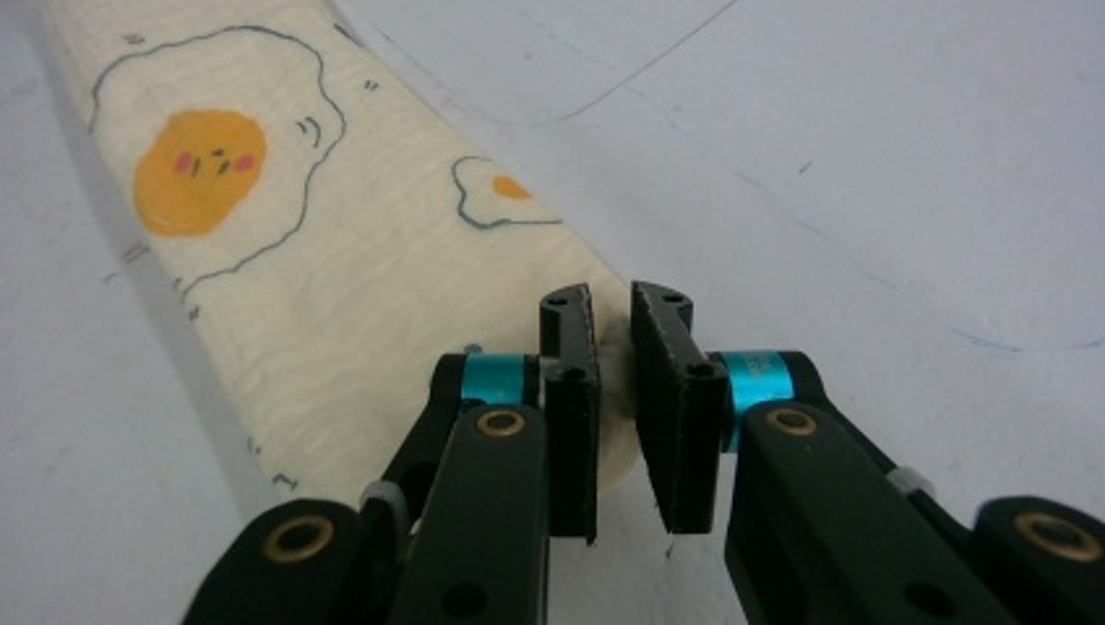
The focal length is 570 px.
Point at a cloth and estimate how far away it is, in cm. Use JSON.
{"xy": [363, 253], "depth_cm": 10.5}
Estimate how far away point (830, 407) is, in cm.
7.7
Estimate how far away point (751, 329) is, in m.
0.129
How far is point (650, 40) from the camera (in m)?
0.167
